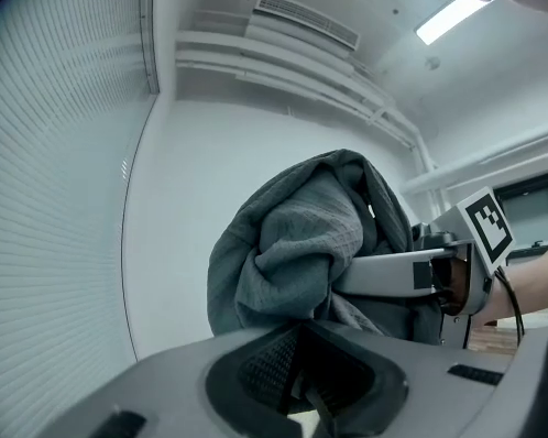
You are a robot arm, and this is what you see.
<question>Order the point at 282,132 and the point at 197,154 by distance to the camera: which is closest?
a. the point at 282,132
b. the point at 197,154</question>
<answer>b</answer>
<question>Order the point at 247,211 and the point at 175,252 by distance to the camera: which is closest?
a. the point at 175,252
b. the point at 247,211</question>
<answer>b</answer>
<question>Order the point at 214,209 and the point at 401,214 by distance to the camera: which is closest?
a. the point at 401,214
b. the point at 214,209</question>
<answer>a</answer>
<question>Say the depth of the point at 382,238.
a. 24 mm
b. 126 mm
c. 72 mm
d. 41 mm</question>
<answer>b</answer>
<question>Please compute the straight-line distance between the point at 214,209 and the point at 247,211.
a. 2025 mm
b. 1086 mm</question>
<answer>b</answer>
